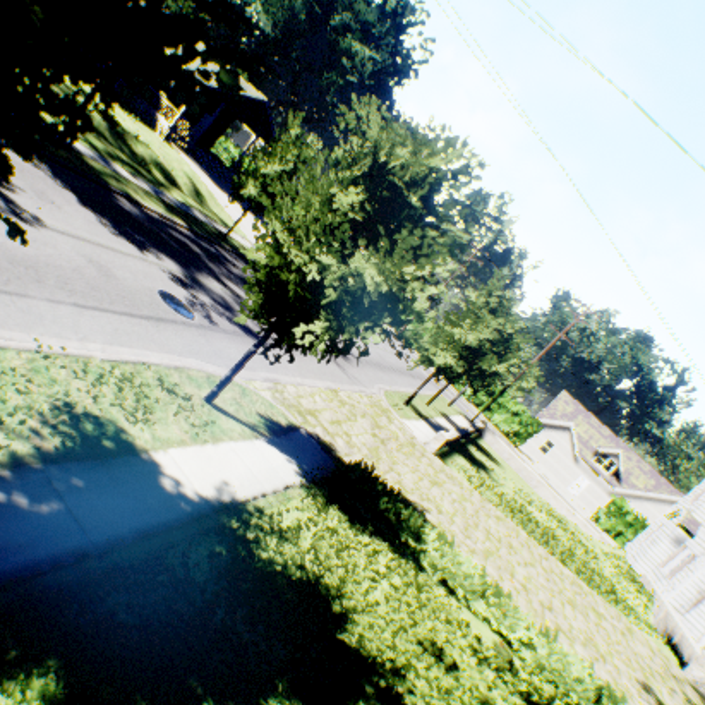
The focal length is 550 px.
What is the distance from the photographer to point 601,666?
44.2ft

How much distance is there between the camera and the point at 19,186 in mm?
11859

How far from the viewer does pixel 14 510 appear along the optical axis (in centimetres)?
502

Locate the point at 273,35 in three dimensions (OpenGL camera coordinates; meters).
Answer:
(-11.37, 44.91, -76.65)

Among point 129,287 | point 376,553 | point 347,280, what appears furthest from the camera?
point 129,287

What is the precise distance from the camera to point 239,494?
840cm

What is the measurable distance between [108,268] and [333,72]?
75898 millimetres

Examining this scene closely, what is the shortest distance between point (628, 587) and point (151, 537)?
25.7 metres

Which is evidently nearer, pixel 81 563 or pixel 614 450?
pixel 81 563

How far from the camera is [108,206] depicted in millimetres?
15940

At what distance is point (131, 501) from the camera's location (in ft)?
20.9

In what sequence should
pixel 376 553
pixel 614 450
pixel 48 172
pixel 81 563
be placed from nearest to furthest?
pixel 81 563
pixel 376 553
pixel 48 172
pixel 614 450

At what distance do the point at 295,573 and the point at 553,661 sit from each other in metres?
6.02

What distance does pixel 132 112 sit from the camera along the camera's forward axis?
114 feet

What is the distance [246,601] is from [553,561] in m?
16.3

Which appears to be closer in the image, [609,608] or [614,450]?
[609,608]

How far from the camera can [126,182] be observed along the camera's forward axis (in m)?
19.7

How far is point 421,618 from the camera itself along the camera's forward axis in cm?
911

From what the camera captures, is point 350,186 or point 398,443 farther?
point 398,443

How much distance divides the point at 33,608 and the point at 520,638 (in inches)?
356

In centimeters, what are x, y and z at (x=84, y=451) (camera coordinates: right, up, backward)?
(-326, -120, -642)

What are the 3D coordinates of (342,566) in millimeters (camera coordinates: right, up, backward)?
(-195, -3422, -8813)

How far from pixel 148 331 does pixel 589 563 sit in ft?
79.4
